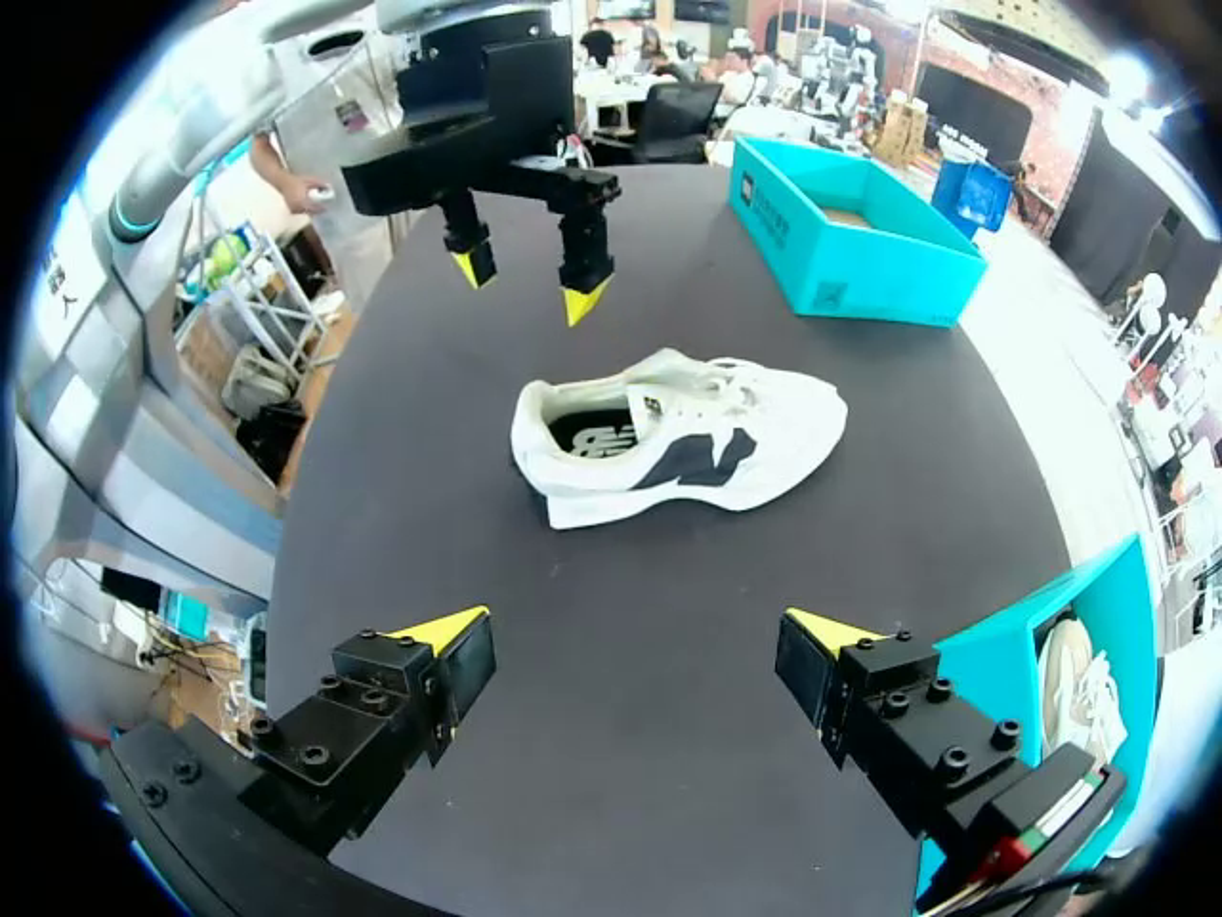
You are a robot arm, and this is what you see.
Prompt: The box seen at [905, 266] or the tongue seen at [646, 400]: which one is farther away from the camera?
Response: The box

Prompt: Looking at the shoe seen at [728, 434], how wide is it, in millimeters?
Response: Approx. 115 mm

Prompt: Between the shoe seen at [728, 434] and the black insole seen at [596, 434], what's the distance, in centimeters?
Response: Approx. 10.6 cm

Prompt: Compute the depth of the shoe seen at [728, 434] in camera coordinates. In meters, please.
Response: Approx. 0.288 m

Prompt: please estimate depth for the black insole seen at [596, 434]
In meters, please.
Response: Approx. 0.325 m

